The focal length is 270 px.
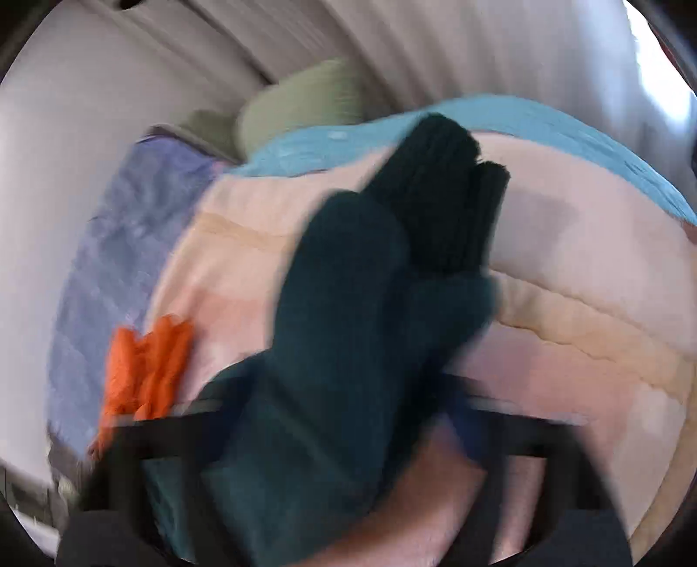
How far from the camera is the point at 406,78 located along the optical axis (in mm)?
553

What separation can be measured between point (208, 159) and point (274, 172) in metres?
0.49

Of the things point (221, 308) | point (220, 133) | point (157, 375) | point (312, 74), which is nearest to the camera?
point (157, 375)

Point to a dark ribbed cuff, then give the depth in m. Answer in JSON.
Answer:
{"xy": [440, 196], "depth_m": 0.099}

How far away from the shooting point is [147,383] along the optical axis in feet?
0.93

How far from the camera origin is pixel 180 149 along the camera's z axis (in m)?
0.78

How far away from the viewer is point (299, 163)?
493 millimetres

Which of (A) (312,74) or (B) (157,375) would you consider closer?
(B) (157,375)

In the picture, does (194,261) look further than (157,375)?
Yes

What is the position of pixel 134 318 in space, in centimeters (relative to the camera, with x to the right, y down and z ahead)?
(-76.4, 11.9, 73.8)

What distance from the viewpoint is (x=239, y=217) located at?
48.9 cm

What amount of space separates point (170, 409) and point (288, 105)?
0.70m

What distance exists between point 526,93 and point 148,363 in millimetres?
930

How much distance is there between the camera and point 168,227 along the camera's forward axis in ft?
2.56

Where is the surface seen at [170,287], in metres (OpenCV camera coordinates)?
(-0.388, 0.005, 0.498)

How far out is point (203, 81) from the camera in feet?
2.68

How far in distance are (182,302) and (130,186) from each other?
69.2cm

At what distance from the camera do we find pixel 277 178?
493 millimetres
